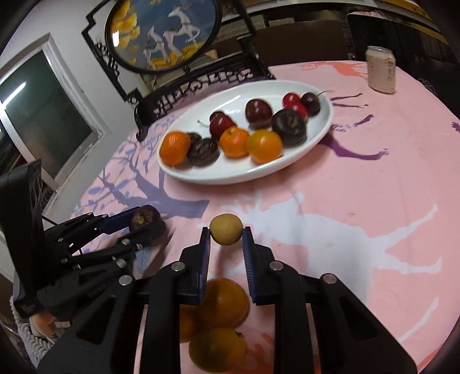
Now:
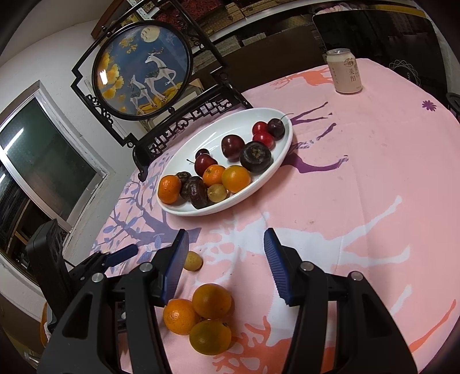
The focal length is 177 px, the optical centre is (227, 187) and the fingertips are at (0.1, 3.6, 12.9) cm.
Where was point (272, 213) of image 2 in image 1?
[306, 196]
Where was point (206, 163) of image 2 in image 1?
[224, 125]
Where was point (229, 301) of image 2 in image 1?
[243, 302]
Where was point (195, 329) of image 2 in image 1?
[198, 338]
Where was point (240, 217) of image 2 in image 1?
[264, 194]
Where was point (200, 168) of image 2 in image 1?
[217, 129]
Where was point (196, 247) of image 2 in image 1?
[200, 225]
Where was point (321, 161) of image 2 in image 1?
[360, 148]
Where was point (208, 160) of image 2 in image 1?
[227, 121]
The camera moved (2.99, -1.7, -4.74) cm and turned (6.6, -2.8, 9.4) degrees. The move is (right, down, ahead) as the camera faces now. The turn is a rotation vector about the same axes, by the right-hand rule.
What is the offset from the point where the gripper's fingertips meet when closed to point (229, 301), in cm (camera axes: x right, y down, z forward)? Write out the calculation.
Same point in image 1: (243, 302)
Lens distortion: too large to triangulate
Estimated depth ≈ 13.5 cm
Right of the camera ≈ 0.1 cm
Down from the camera ≈ 10.1 cm
Offset = (right, down, depth) - fingertips = (0.1, 10.1, 13.5) - (0.1, 3.6, 12.9) = (0.0, 6.5, 0.6) cm
Would the fingertips close on that exact spot? no
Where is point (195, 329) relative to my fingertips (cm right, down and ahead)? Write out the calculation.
Same point in image 1: (198, 338)
Lens distortion: noticeable, but triangulation still works here
Without the rotation = (198, 338) rotated by (-6.6, 2.8, -9.4) degrees = (234, 379)
Shift in y = 379 - 329 = 50 px
Pixels from centre = 379 - 187 = 192 px
Depth = (focal length * move down - pixels from centre * move ahead) / shift = (177 * (-1.7) - 192 * (-4.74)) / 50 = (-300.9 - (-910.08)) / 50 = 609.18 / 50 = 12.2 cm
Right of the camera ≈ -3.0 cm
Down from the camera ≈ 12.9 cm
Offset = (right, down, depth) - fingertips = (-3.0, 12.9, 12.2) - (0.1, 3.6, 12.9) = (-3.1, 9.3, -0.7) cm
Would the fingertips close on that exact spot? no
